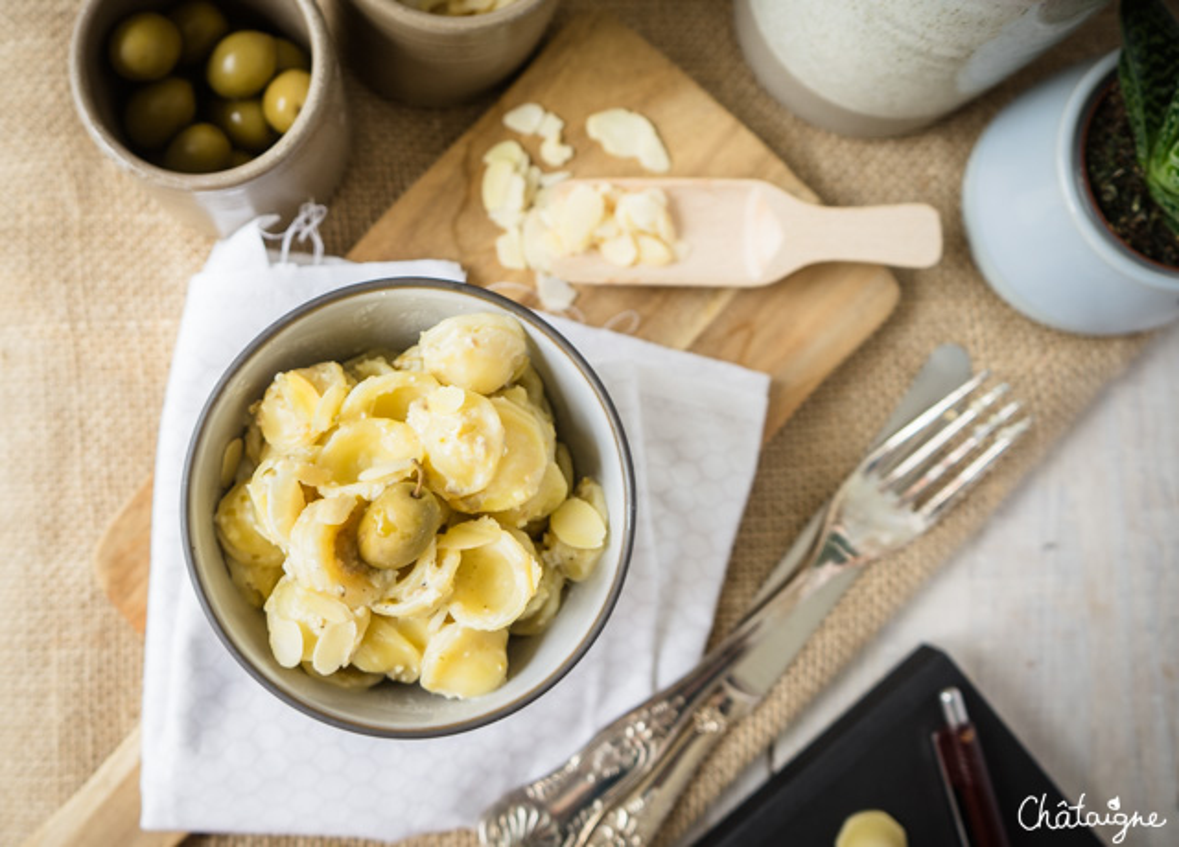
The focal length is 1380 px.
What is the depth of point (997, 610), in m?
0.50
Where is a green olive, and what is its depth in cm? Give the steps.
Position in the image: (398, 525)
Edge pixels: (367, 560), (428, 492)
Size in pixels = sqrt((428 - 367)**2 + (560 - 492)**2) = 91 px
Actual size ~ 2.1 cm
Distance = focal length * actual size / size in pixels = 1380 * 2.1 / 91 = 31.8 cm
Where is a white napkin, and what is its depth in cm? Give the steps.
Position in the image: (452, 776)
Edge pixels: (142, 754), (761, 422)
Size in pixels = sqrt((761 - 142)**2 + (754 - 422)**2) = 702 px
Actual size ~ 21.4 cm
Distance = focal length * actual size / size in pixels = 1380 * 21.4 / 702 = 42.1 cm
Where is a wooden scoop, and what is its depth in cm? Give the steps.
Position in the image: (759, 234)
Edge pixels: (557, 260), (940, 231)
Size in pixels = sqrt((940 - 557)**2 + (260 - 231)**2) = 384 px
Actual size ~ 12.3 cm
Distance = focal length * actual size / size in pixels = 1380 * 12.3 / 384 = 44.2 cm
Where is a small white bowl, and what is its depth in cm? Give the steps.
Position in the image: (398, 332)
Edge pixels: (339, 291), (476, 726)
Size in pixels = sqrt((476 - 339)**2 + (726 - 291)**2) = 456 px
Actual size ~ 11.3 cm
Distance = focal length * actual size / size in pixels = 1380 * 11.3 / 456 = 34.2 cm
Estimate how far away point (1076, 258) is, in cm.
43.3
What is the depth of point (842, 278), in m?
0.46
